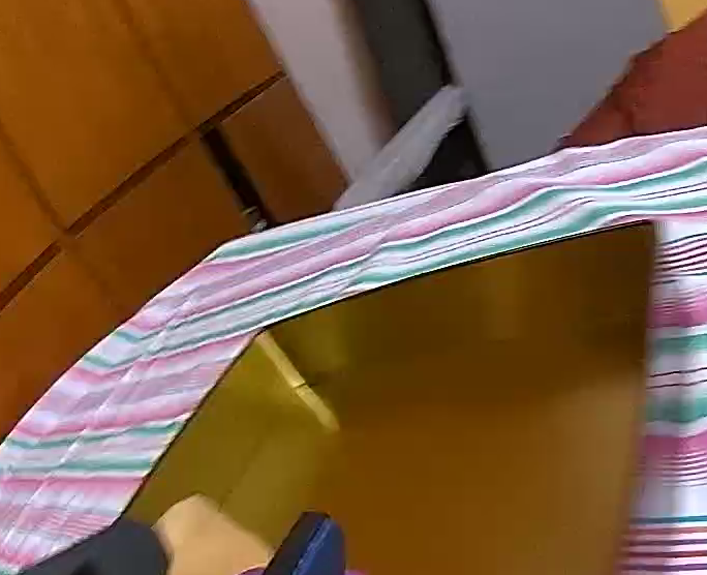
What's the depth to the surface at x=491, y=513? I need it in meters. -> 0.246
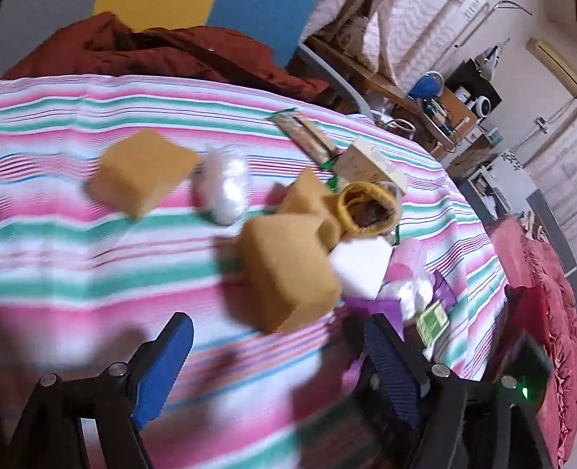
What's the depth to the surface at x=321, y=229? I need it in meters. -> 0.236
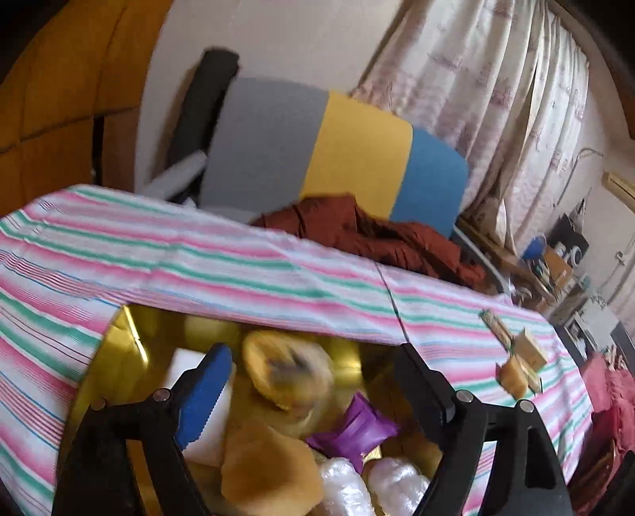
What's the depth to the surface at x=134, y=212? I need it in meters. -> 0.346
